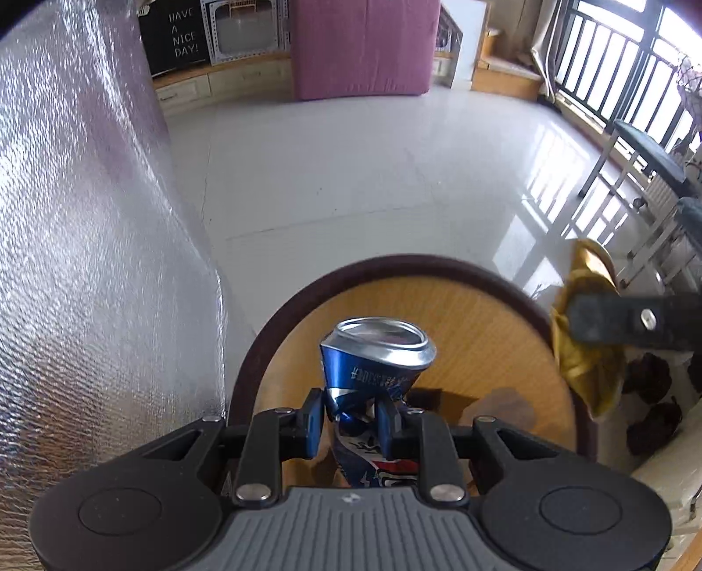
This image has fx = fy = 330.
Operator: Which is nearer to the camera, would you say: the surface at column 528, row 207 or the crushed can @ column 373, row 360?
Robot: The crushed can @ column 373, row 360 is closer to the camera.
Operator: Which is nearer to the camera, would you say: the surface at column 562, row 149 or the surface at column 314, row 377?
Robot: The surface at column 314, row 377 is closer to the camera.
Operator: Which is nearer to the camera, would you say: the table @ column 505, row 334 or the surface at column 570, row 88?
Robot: The table @ column 505, row 334 is closer to the camera.
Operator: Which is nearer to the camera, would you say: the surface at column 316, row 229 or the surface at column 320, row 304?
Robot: The surface at column 320, row 304 is closer to the camera.
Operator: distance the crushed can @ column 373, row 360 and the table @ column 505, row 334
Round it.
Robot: I'd say 16 cm.
